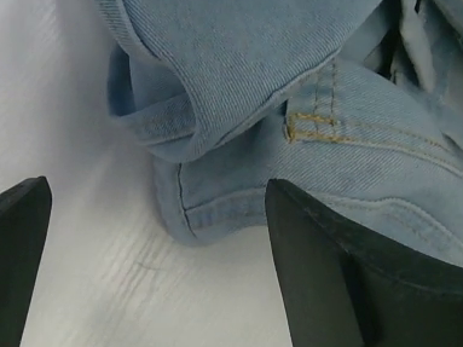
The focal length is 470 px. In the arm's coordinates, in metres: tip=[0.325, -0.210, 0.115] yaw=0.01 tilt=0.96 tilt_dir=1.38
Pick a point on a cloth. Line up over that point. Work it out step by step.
Cloth: pixel (246, 81)
Where the gripper would land: (109, 180)
Error right in the image ~ 0.028 m
Error up in the image ~ 0.035 m
Image right, in the arm's axes = (cos(yaw), sin(yaw)) = (cos(0.01), sin(0.01)) = (1.000, 0.010)
Image up, in the arm's axes = (-sin(yaw), cos(yaw)) = (-0.010, 1.000)
Move = error right * image right + error up * image up = 0.028 * (1.000, 0.010) + 0.035 * (-0.010, 1.000) = (0.028, 0.035) m
New position = tip + move = (0.325, -0.210) + (0.028, 0.035) = (0.353, -0.175) m
Length of the move = sqrt(0.028**2 + 0.035**2) = 0.045 m
Already lined up (within 0.02 m)? 0.045 >= 0.02, so no
